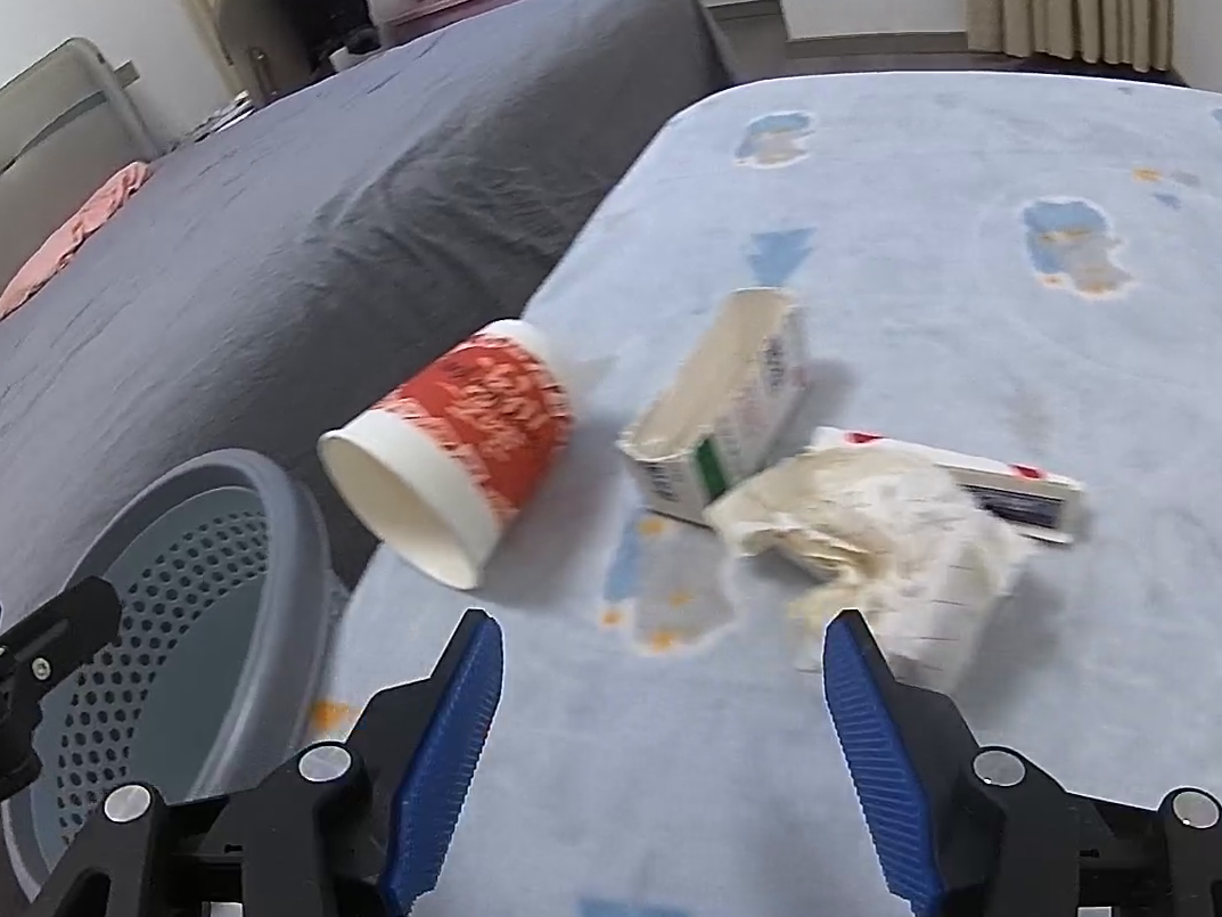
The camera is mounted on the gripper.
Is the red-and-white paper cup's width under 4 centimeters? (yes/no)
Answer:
No
